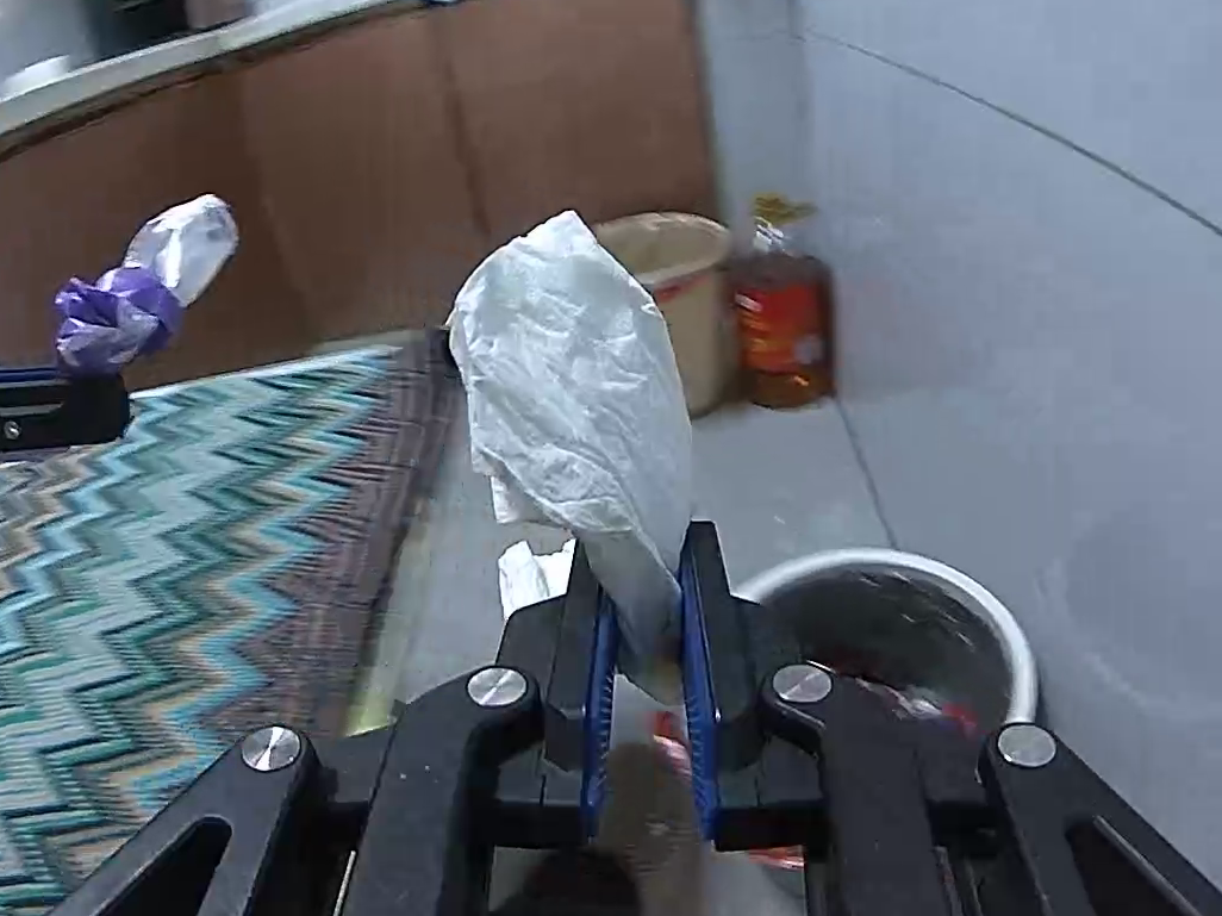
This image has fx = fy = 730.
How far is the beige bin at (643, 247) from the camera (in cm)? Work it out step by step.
True size ≈ 30.7 cm
Edges: (650, 213), (731, 364)
Apparent size = √((731 - 650)² + (364 - 213)²) = 171 px
Distance from the camera = focal length × true size / apparent size = 730 × 30.7 / 171 = 131.1 cm
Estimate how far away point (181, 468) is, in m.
0.446
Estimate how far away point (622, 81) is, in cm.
126.2
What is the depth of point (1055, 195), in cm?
38.5
